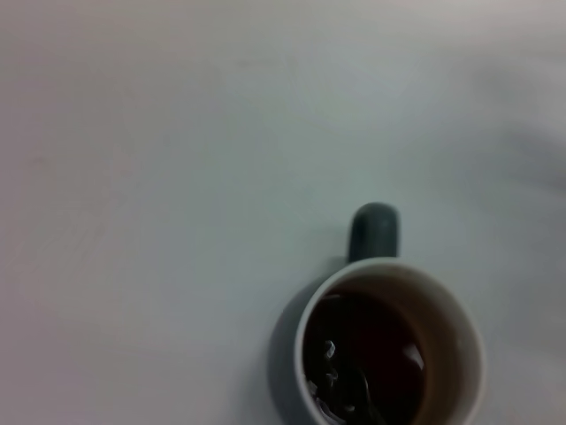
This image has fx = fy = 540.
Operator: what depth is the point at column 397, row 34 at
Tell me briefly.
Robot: 0.372 m or so.
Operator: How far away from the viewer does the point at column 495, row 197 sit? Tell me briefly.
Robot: I'd say 0.340 m.
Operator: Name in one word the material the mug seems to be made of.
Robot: ceramic
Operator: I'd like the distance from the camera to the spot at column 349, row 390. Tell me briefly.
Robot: 0.279 m or so.
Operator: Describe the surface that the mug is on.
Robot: The mug is on a plain, pale grey or white surface.
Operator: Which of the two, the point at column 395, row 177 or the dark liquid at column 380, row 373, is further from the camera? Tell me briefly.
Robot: the point at column 395, row 177
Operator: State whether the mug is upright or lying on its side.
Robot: upright
